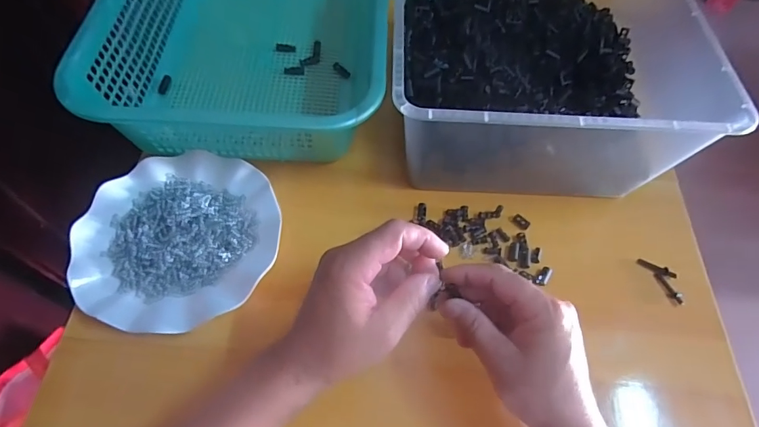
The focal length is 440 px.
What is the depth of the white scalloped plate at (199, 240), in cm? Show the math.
Edge pixels: (69, 241), (280, 241)
Physical span ~ 20.2 cm
Span in the image = 280 - 69 = 211 px
Distance = focal length * physical span / span in the image = 440 * 20.2 / 211 = 42.1 cm
